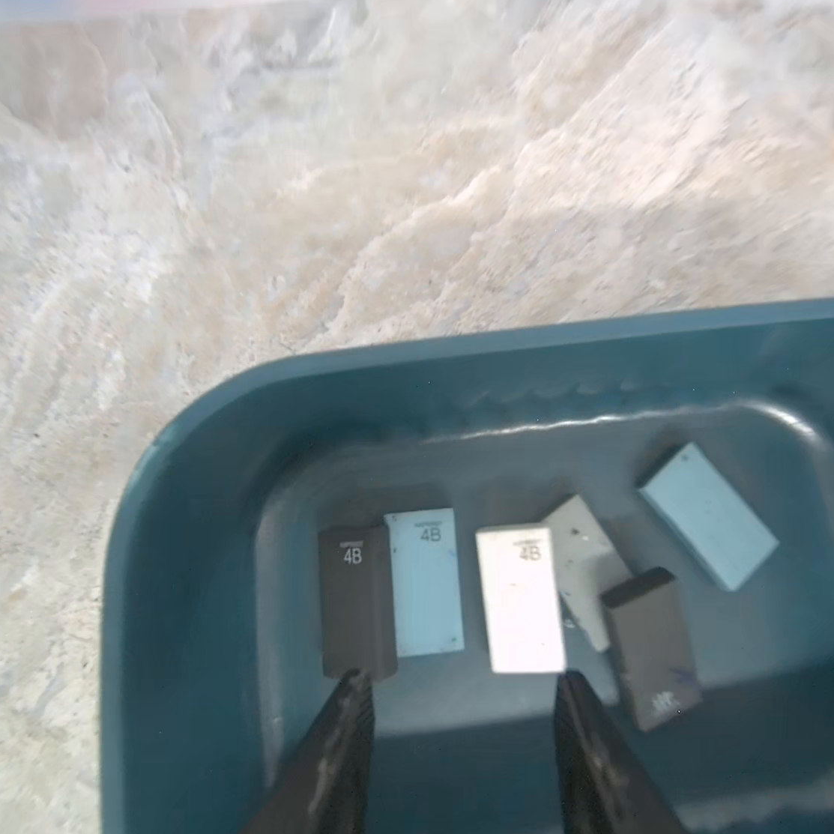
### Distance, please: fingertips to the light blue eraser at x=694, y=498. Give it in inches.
Approximately 4.6 inches.

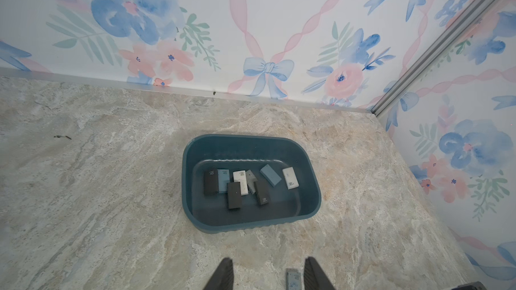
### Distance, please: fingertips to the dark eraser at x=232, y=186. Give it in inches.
Approximately 10.7 inches.

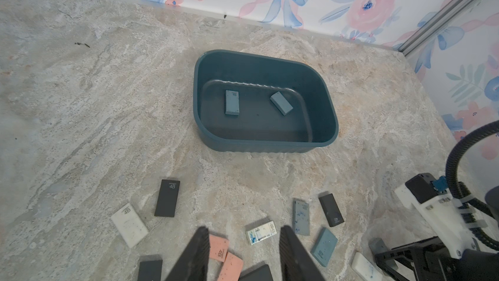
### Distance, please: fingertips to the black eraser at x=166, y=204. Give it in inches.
Approximately 8.1 inches.

